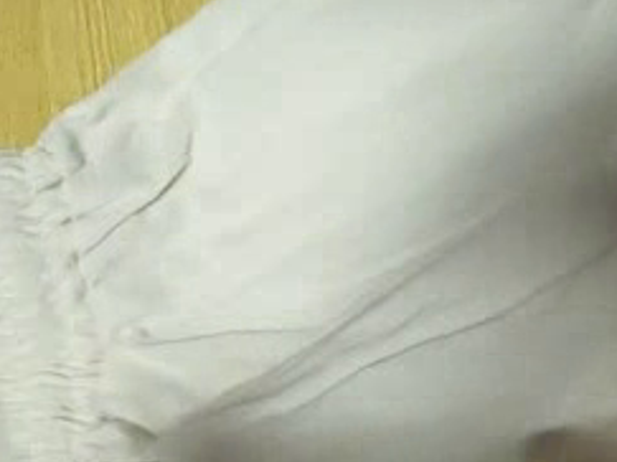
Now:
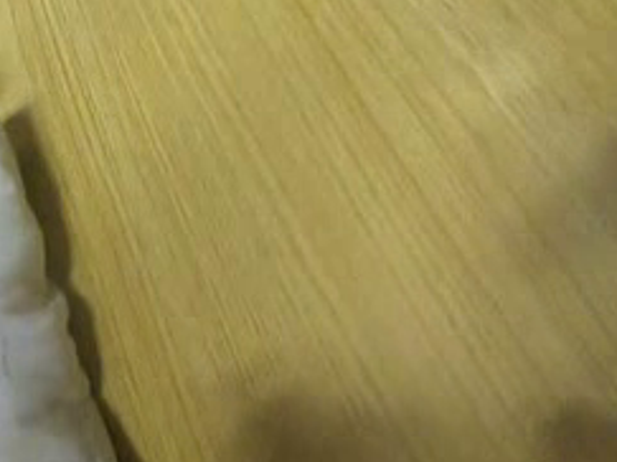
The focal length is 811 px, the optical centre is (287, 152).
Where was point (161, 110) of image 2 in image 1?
out of view
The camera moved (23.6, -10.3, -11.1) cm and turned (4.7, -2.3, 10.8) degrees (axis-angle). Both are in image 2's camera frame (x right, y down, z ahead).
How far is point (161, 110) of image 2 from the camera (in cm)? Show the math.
In image 1: out of view, so can't triangulate
Depth by eye: about 30.7 cm
